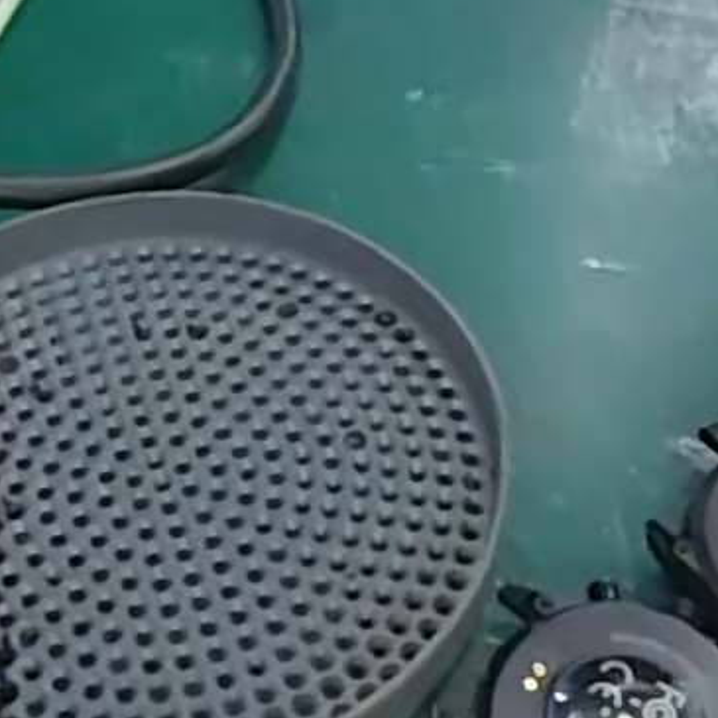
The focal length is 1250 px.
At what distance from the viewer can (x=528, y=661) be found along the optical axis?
188 mm

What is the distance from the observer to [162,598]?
19.9 cm

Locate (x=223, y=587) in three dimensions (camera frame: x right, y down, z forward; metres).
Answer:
(-0.022, 0.037, 0.200)

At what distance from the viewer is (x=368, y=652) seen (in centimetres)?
19.2

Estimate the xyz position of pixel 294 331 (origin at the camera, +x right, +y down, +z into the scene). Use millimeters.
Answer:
(-12, -5, 233)

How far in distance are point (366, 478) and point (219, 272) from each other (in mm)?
55

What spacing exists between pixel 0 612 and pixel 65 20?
0.157m

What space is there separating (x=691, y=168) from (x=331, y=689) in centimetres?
14.8

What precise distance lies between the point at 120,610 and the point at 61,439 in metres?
0.036

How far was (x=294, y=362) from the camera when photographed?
22.9cm

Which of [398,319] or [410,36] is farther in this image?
[410,36]

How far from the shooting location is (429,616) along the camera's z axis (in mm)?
196

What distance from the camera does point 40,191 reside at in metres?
0.237

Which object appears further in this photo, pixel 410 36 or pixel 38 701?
pixel 410 36

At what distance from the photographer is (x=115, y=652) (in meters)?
0.193

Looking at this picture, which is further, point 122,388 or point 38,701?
point 122,388

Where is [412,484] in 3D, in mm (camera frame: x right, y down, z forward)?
(9, 22, 212)

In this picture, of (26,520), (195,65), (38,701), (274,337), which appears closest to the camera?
(38,701)

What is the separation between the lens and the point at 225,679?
19.0cm

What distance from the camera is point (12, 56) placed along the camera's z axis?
0.293 m

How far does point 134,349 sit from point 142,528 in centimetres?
3.8

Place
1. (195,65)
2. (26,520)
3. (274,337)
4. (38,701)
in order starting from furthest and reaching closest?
1. (195,65)
2. (274,337)
3. (26,520)
4. (38,701)

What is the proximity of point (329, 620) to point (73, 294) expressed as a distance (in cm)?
8.4
